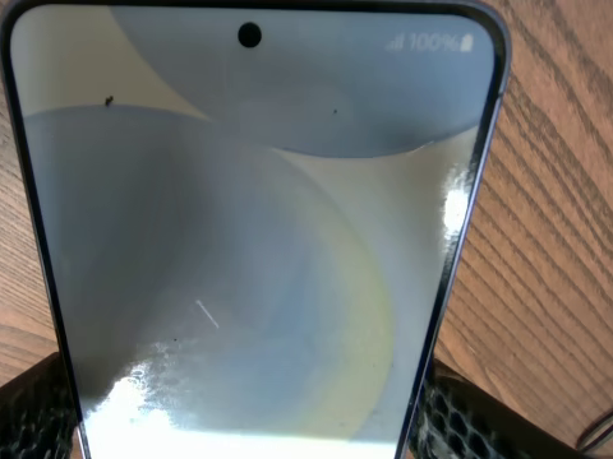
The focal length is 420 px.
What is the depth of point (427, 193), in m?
0.066
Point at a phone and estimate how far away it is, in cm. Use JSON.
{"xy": [252, 134], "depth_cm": 6.4}
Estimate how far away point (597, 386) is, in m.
0.288
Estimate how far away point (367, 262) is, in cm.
7.1
